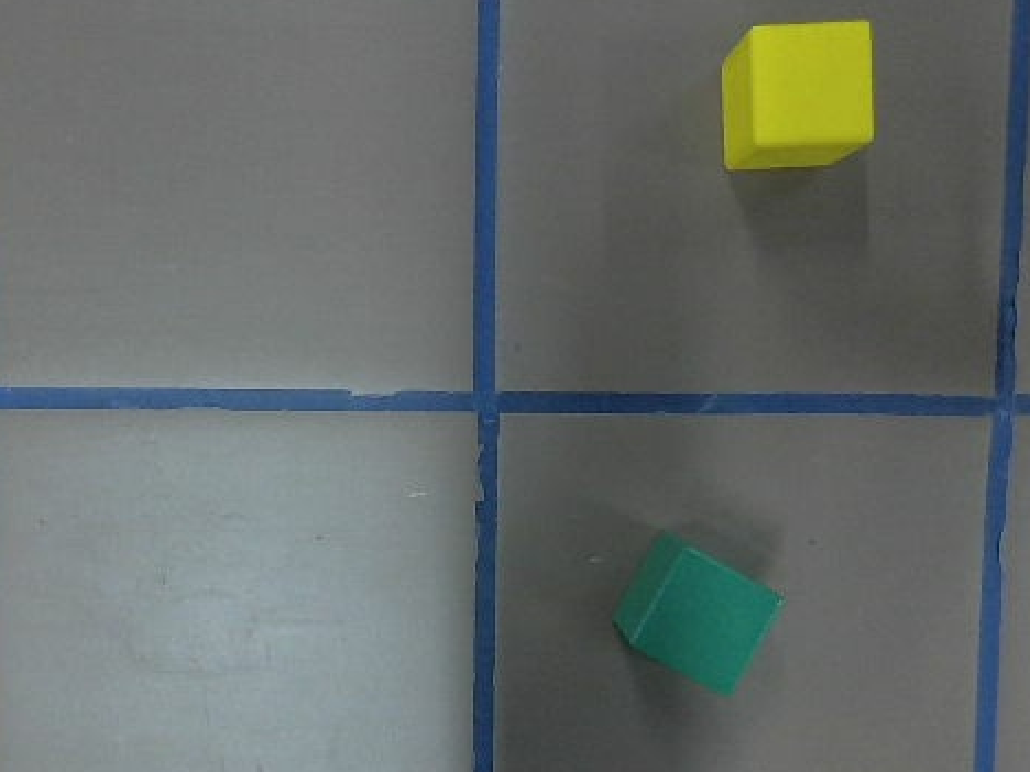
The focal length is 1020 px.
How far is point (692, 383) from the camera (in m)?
0.474
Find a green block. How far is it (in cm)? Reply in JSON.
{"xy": [692, 614], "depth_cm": 43.0}
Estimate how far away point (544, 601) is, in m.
0.481
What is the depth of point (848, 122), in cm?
41.8
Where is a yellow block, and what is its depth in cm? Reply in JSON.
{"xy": [795, 80], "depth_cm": 41.7}
